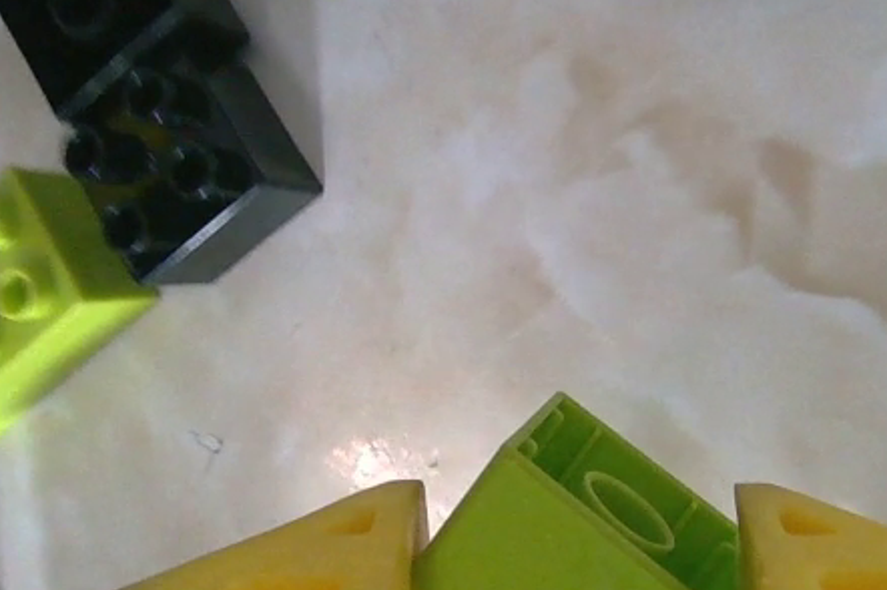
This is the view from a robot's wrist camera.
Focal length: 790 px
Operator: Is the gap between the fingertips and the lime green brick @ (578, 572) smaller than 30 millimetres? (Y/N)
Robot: Y
